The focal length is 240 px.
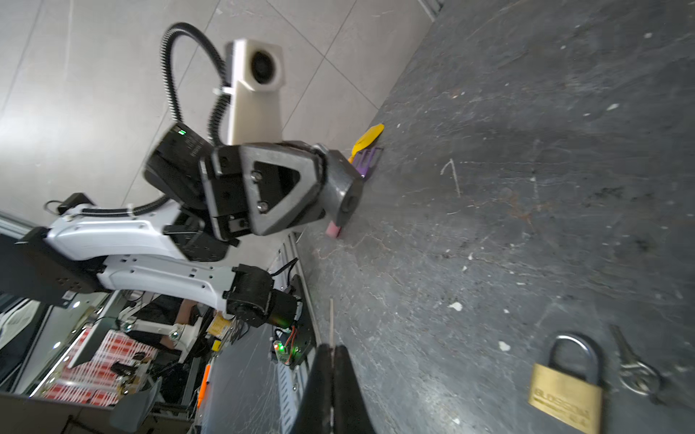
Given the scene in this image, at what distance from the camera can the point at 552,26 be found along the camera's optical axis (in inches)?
12.02

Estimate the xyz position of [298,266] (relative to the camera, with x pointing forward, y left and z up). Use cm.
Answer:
(61.2, 8.5, -11.6)

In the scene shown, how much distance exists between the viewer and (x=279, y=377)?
1.481 ft

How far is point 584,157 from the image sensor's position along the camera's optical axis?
0.705ft

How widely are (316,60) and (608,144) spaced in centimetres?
61.7

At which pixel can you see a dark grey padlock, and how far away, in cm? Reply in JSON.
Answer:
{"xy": [566, 398], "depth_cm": 15.6}

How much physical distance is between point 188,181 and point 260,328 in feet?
1.622

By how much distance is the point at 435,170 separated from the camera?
0.364 meters

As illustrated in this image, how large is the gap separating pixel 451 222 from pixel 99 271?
0.510m

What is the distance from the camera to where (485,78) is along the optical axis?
0.362 meters

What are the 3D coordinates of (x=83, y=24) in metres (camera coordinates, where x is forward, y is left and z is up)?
(0.506, 0.517, 0.379)

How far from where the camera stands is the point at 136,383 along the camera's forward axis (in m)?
2.561

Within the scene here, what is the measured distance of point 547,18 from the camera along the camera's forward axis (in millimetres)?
316

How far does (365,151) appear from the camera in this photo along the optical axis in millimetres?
544

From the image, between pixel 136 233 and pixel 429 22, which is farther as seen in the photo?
pixel 429 22

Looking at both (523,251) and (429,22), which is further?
(429,22)

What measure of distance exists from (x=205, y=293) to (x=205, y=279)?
2.2cm

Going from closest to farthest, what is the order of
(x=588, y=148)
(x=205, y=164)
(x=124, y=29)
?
(x=205, y=164)
(x=588, y=148)
(x=124, y=29)

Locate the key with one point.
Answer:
[331, 319]
